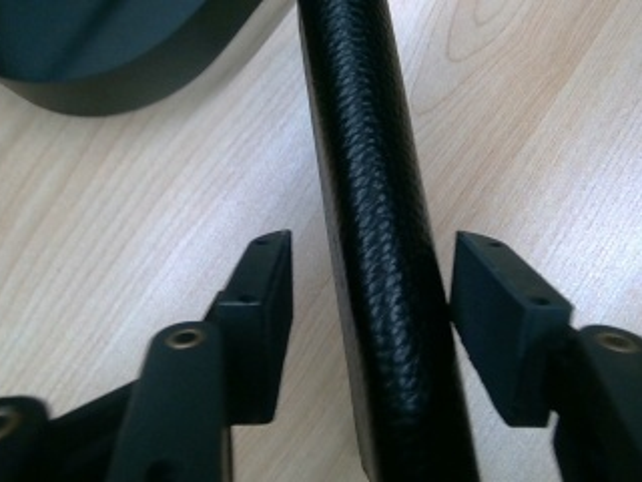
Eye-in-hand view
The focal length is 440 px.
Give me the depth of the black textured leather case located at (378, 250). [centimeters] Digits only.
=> 9.0
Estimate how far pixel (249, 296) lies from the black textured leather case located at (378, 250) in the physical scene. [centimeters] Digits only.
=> 2.9
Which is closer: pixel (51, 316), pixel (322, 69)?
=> pixel (322, 69)
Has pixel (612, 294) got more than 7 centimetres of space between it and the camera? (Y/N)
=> Y.
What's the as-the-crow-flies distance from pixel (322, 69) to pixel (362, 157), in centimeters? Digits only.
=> 2.8
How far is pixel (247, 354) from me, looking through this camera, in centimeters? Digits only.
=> 7.7
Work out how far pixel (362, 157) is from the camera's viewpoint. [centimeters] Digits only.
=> 9.5
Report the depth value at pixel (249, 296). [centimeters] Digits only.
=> 7.8
